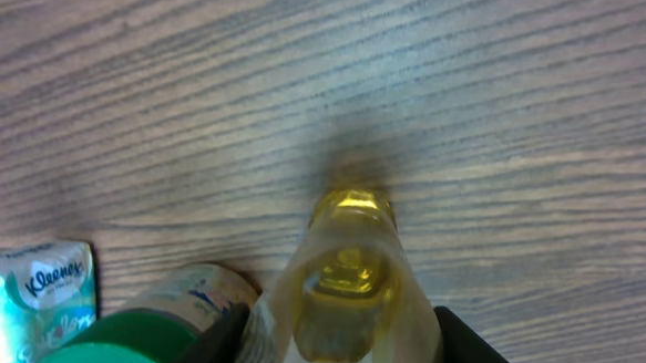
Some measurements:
**Question:** To drop the teal packet at column 48, row 283 out of the shot soonest, which way should the camera pan, left or right?
**Answer:** right

**Question:** To keep clear of the green-lidded jar at column 139, row 339, should the operator jog the gripper to the left or right, as seen in the camera image?
**Answer:** right

